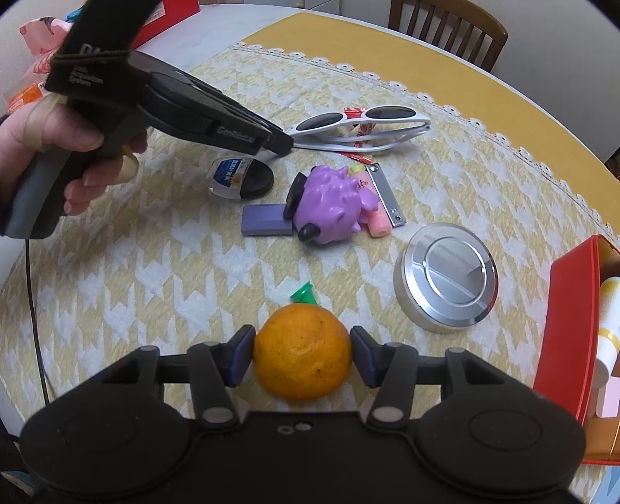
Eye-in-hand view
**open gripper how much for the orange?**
4.6 centimeters

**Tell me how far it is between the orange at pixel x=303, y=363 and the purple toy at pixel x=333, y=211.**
8.9 centimeters

